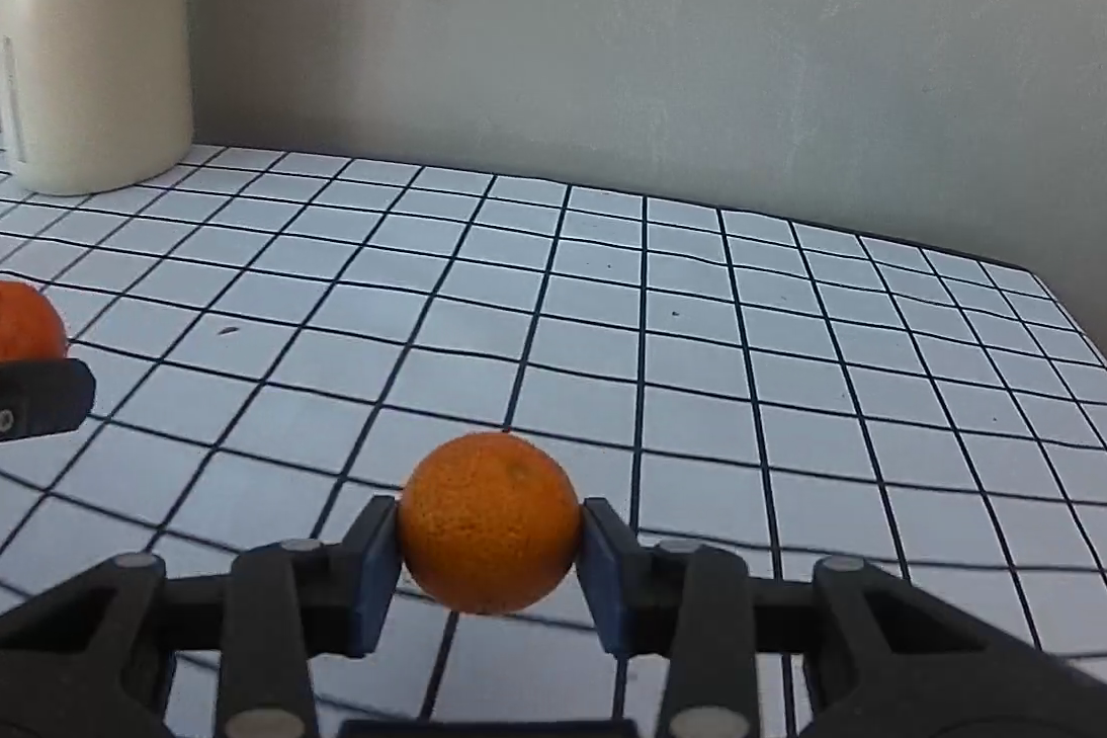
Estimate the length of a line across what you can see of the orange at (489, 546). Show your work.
True size ≈ 3.4 cm
Edges: (489, 432), (489, 613)
Size in the image = 613 - 432 = 181 px
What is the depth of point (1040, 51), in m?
0.385
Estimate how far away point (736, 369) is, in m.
0.313
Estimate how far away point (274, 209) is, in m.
0.415
